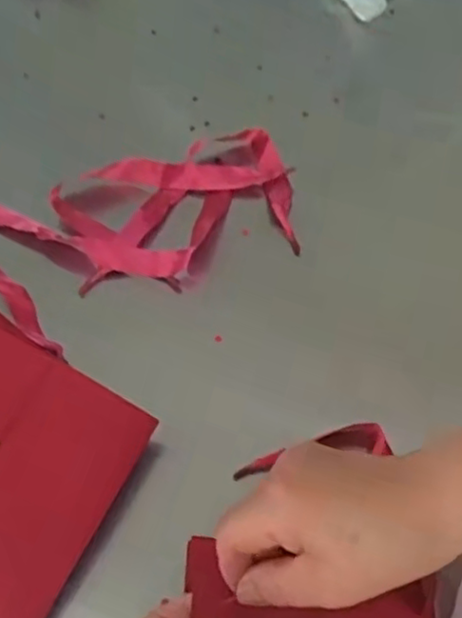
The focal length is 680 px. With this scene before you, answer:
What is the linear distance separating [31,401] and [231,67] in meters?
0.399

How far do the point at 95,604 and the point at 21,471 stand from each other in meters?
0.088

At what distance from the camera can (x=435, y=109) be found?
574 millimetres

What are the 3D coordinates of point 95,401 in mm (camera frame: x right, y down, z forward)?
(-81, 55, 406)

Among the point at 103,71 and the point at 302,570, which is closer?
the point at 302,570

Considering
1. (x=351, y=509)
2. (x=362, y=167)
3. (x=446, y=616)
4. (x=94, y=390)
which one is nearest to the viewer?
(x=351, y=509)

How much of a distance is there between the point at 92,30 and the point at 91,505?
21.58 inches

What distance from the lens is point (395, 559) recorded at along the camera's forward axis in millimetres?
291

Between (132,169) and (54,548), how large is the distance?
0.988ft

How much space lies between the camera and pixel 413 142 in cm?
56.4

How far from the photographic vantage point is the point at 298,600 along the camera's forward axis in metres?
0.309

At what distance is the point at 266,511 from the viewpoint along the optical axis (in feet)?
0.991

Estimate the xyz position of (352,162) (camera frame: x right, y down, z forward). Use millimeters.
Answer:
(101, -121, 577)

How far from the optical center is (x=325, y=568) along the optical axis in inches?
11.55

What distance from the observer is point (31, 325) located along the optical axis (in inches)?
18.95

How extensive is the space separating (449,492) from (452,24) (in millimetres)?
487

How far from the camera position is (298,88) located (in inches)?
24.29

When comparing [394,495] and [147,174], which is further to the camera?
[147,174]

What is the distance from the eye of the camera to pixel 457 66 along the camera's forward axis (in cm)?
58.1

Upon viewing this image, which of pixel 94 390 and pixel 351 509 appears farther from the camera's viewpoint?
pixel 94 390

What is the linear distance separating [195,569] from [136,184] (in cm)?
32.3

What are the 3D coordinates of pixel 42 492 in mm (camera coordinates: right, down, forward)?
(-108, 105, 386)

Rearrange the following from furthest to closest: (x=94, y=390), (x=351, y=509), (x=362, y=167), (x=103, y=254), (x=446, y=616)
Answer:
(x=362, y=167) > (x=103, y=254) > (x=94, y=390) > (x=446, y=616) > (x=351, y=509)
